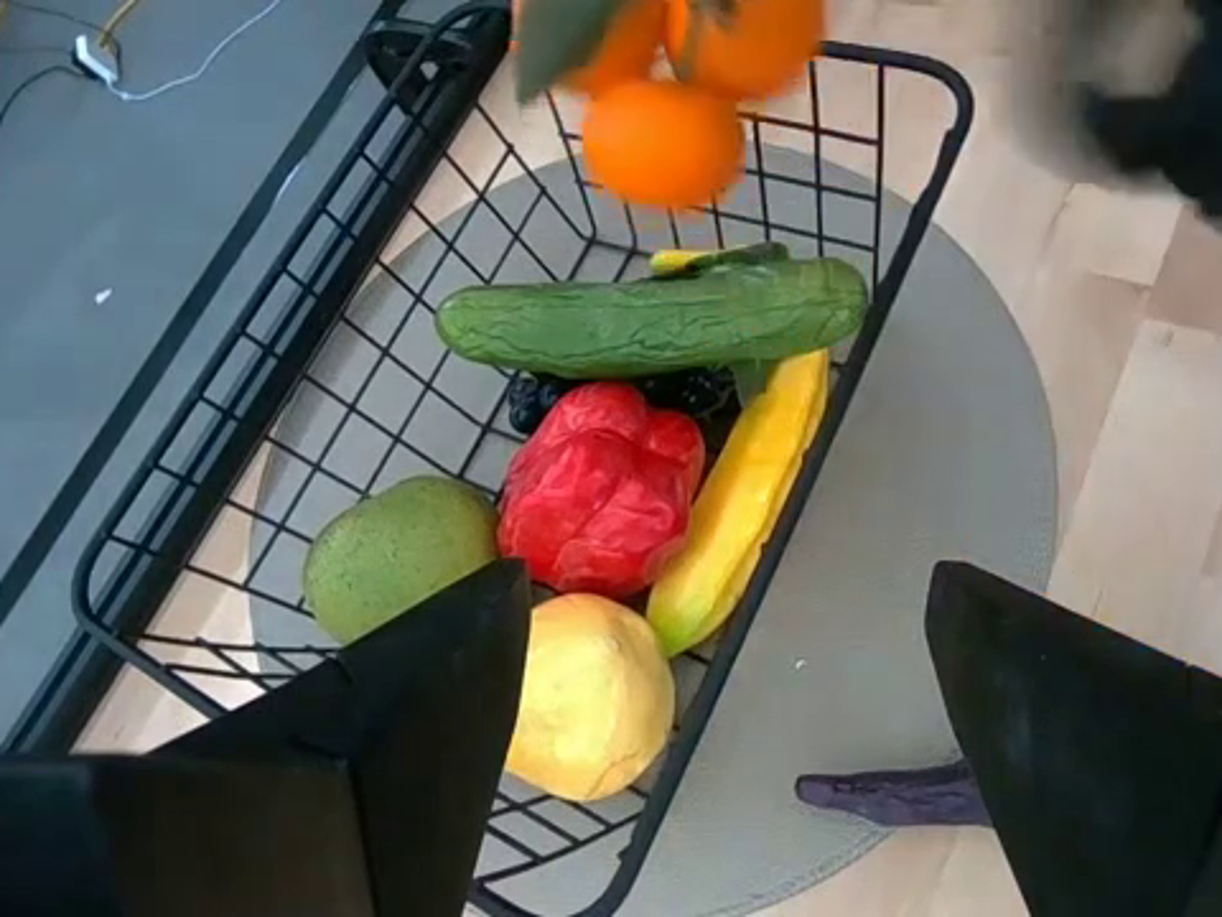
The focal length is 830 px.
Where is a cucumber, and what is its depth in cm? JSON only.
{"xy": [772, 309], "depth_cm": 26.4}
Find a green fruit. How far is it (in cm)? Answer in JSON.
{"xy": [408, 538], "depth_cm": 31.3}
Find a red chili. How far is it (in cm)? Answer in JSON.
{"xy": [602, 485], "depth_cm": 28.5}
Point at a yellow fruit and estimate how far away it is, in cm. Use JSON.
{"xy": [596, 696], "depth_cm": 26.3}
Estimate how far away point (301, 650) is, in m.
0.38
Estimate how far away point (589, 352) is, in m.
0.29
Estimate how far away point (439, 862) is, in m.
0.08
